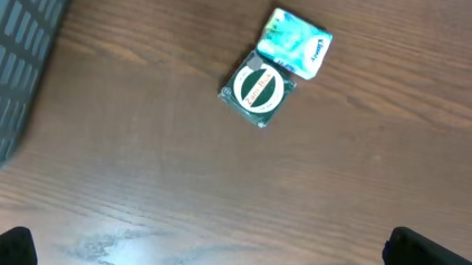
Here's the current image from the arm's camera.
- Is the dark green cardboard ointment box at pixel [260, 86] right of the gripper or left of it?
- Right.
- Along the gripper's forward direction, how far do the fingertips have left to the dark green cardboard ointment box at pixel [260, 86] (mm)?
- Approximately 306 millimetres.
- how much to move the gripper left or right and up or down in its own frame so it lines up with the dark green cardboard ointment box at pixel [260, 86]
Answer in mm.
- Right 59 millimetres; down 70 millimetres.
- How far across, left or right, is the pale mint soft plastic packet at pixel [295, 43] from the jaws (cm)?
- Right 9.7 centimetres.
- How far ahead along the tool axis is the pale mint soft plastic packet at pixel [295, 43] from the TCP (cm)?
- Approximately 32.7 centimetres.
